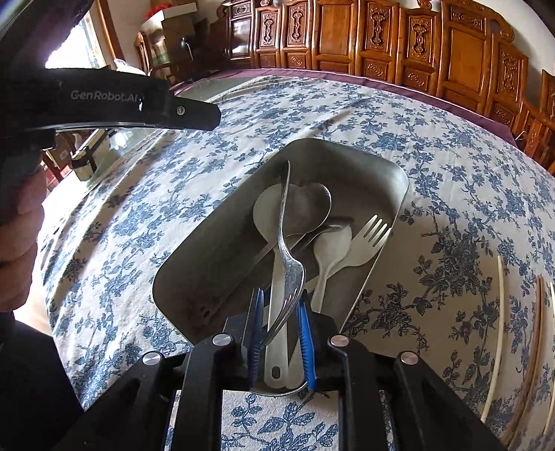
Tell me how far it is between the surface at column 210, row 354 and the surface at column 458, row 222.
about 26.3 cm
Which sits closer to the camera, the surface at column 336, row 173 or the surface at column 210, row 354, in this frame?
the surface at column 210, row 354
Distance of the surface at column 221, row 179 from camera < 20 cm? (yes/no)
no
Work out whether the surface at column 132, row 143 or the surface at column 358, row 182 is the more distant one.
the surface at column 132, row 143
